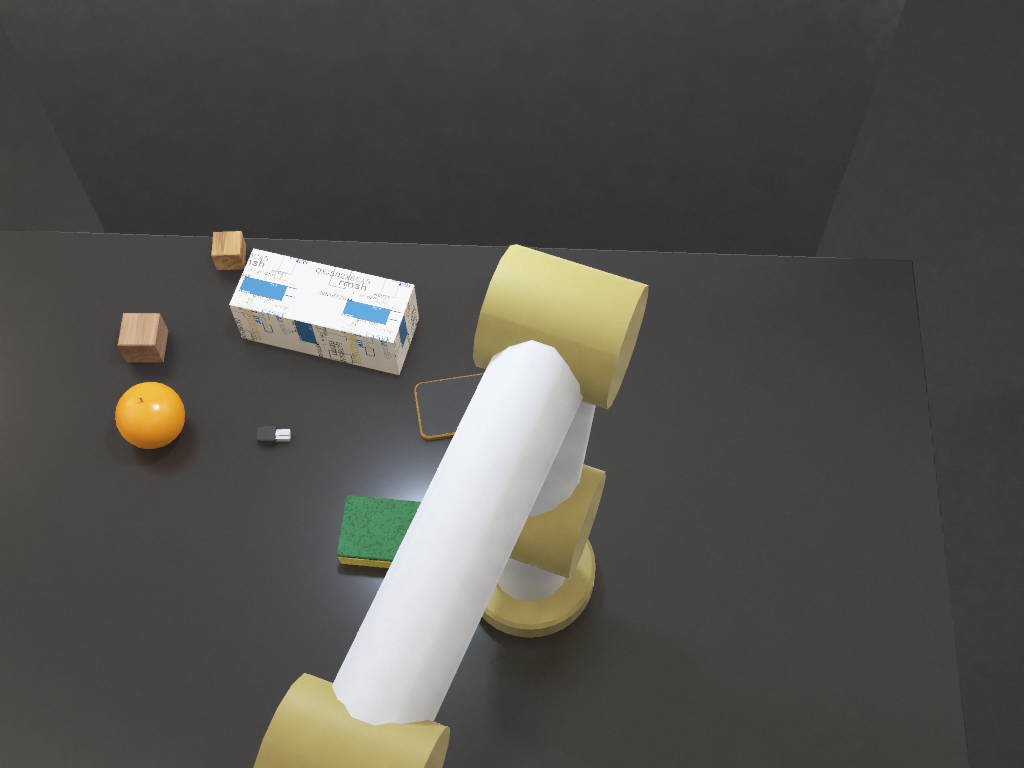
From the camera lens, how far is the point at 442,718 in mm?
1305

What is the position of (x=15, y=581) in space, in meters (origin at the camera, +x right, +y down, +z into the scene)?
(-0.518, 0.206, 1.375)

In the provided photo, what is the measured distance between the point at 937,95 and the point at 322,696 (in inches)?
92.68

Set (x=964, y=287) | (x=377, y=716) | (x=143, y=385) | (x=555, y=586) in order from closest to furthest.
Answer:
(x=377, y=716) → (x=555, y=586) → (x=143, y=385) → (x=964, y=287)

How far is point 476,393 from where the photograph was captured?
3.305 feet

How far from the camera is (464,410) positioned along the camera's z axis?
4.770 ft

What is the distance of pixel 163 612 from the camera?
135.8 cm

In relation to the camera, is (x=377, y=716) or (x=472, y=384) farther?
(x=472, y=384)

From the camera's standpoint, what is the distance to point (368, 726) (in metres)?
0.911

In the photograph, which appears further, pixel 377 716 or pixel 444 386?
pixel 444 386

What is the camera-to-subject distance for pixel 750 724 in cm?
129.9

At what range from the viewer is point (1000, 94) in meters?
2.853

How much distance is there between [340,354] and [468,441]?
20.73 inches

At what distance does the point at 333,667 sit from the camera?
1.329 meters

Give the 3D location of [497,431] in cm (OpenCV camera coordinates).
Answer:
(-1.1, 3.5, 97.6)

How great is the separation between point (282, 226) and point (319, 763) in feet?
4.607

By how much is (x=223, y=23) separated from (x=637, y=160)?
631 millimetres
